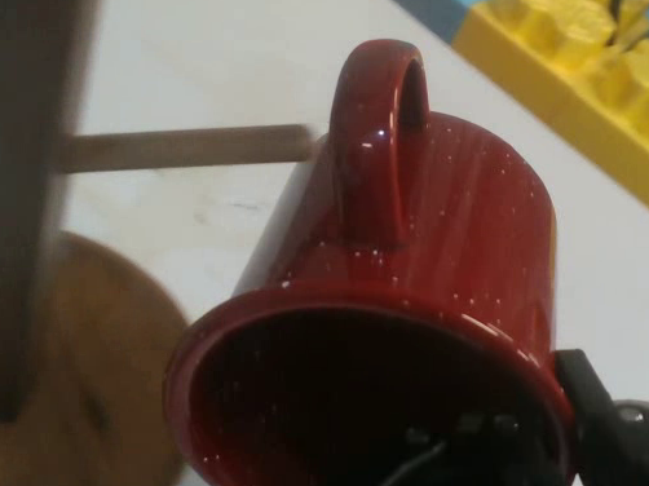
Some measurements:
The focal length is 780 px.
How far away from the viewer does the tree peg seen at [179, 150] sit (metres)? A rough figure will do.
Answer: Looks like 0.20 metres.
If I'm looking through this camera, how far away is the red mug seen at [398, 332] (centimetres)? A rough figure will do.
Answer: The camera is 21 centimetres from the red mug seen at [398, 332].
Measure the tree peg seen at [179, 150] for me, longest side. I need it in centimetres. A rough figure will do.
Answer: That's around 6 centimetres.
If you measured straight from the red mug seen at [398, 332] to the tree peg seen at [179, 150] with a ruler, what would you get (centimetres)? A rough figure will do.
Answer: It comes to 7 centimetres.
